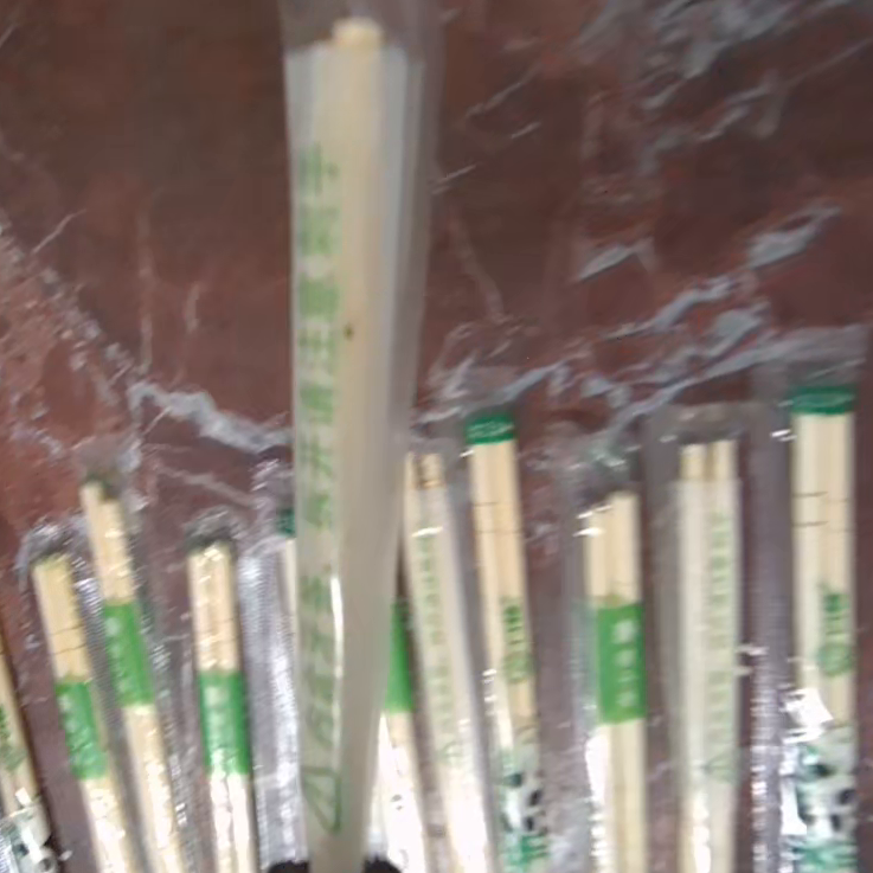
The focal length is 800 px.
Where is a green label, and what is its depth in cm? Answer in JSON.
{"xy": [616, 618], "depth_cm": 18.5}
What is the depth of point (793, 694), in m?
0.179
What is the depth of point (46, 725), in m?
0.233
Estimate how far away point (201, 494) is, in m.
0.211
